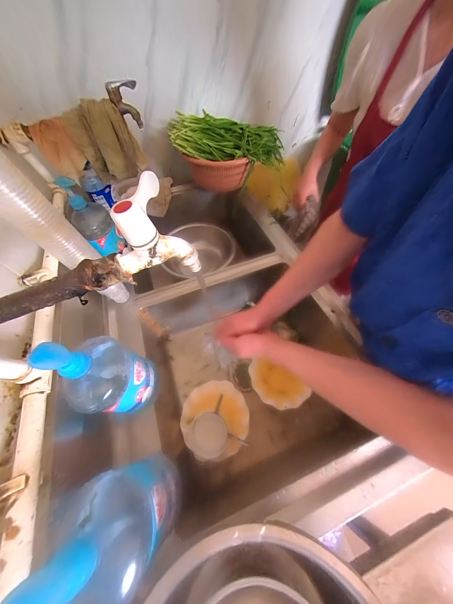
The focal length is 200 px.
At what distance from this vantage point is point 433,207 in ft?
0.99

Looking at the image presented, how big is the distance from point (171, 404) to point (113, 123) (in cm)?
80.3

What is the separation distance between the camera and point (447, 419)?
213mm

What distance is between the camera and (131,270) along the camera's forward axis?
7.73 inches

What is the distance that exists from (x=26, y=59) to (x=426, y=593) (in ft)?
5.48

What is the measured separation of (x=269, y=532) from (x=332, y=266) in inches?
16.13

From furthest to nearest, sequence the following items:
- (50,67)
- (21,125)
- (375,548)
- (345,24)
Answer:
(345,24) > (50,67) > (21,125) > (375,548)

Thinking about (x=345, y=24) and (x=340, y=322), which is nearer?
(x=340, y=322)

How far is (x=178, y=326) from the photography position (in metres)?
0.76

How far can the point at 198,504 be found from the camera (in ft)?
1.61

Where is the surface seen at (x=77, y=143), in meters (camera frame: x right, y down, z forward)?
(-0.379, -0.402, 0.498)

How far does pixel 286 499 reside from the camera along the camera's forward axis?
359 millimetres

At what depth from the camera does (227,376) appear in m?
0.69

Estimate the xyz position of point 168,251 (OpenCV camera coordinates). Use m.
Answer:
(-0.058, -0.050, 0.194)

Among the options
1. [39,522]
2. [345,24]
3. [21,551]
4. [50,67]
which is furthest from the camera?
[345,24]

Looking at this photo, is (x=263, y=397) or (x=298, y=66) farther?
(x=298, y=66)

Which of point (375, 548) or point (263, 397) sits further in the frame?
point (263, 397)

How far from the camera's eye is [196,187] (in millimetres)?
905

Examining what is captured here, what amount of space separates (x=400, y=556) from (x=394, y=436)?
0.28 meters

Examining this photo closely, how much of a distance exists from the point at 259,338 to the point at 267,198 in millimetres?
1135

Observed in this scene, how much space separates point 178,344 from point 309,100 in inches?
53.70

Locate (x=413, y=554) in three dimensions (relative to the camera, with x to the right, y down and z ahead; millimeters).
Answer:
(304, 411, 319)

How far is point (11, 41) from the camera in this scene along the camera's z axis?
63.9 centimetres
